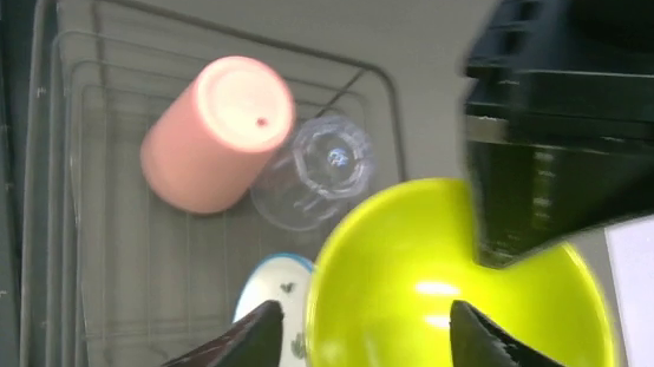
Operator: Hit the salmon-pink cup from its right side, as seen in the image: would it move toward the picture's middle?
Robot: no
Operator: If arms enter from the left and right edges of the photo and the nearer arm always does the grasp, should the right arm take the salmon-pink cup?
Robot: no
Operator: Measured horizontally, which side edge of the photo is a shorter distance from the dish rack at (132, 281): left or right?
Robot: left
